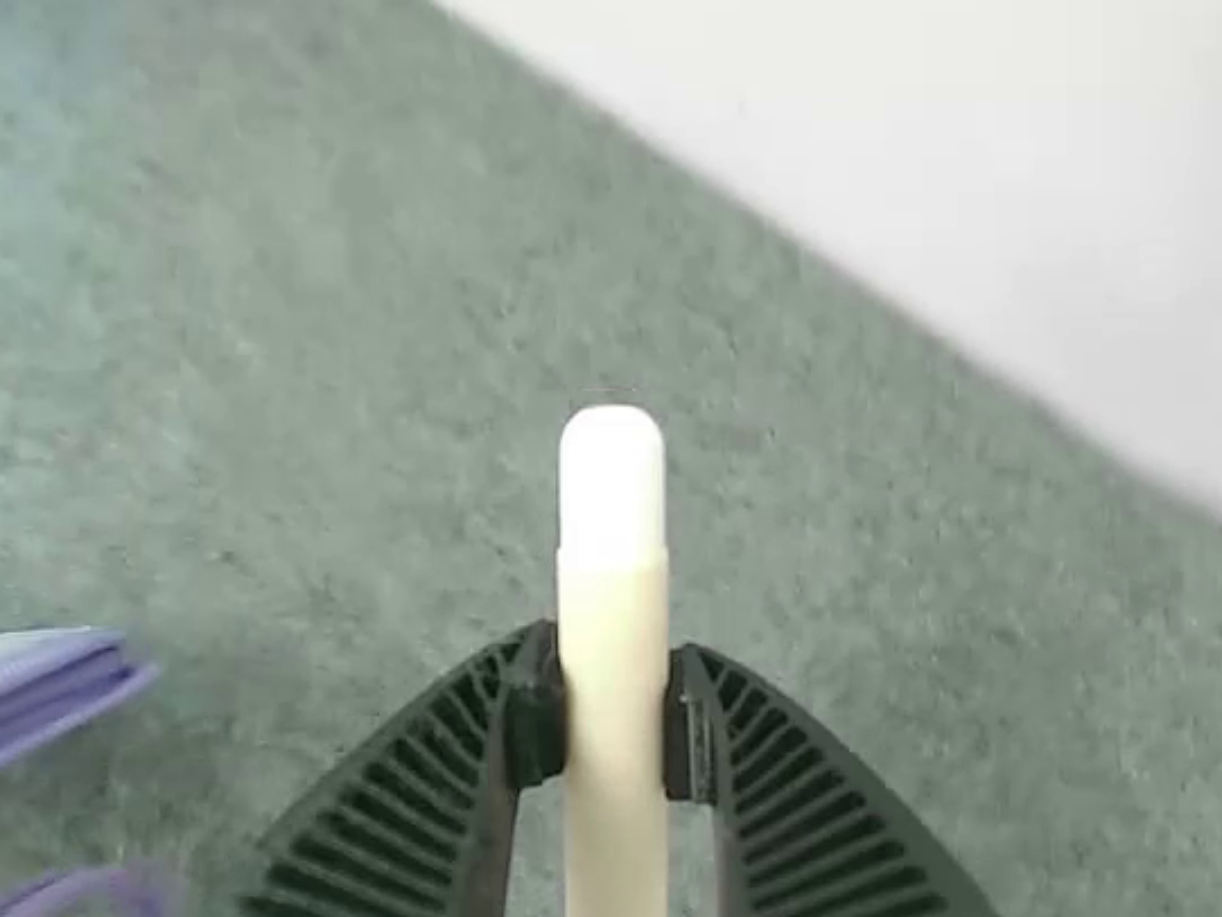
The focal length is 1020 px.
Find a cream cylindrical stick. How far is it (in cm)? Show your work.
Pixel: (611, 452)
Opposite edges: (568, 721), (660, 721)
Span in pixels = 660 - 568 = 92 px
Physical span ≈ 1.1 cm
Distance from the camera = focal length × physical span / span in pixels = 1020 × 1.1 / 92 = 12.2 cm
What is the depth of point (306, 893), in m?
0.084
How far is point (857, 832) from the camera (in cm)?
9.7
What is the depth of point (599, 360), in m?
0.363
